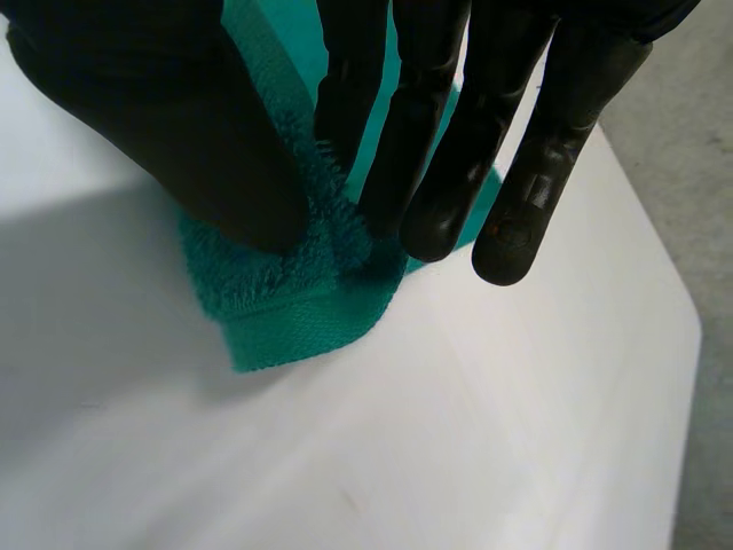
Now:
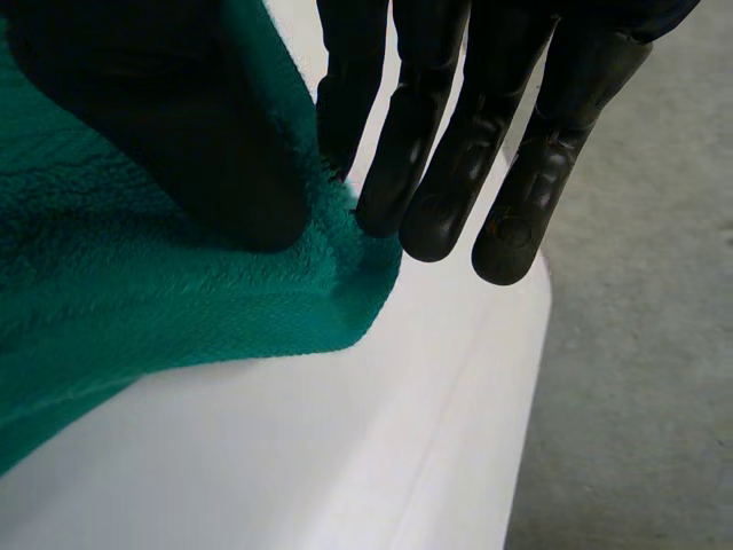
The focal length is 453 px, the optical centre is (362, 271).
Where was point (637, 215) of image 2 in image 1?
out of view
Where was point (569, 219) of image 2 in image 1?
[713, 256]
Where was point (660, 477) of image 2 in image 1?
out of view
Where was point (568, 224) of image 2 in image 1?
[713, 260]
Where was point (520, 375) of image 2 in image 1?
[673, 394]
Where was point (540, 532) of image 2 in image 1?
out of view
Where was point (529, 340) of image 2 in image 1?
[680, 366]
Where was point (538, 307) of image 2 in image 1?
[687, 338]
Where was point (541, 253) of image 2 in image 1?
[686, 290]
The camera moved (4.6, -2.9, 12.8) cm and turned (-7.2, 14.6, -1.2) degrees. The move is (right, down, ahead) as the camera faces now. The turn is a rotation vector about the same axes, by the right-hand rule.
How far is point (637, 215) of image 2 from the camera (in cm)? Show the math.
Match in image 1: out of view, so can't triangulate
Estimated depth ~ 56.0 cm
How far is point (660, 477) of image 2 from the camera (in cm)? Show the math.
Match in image 1: out of view, so can't triangulate
Estimated depth ~ 72.8 cm
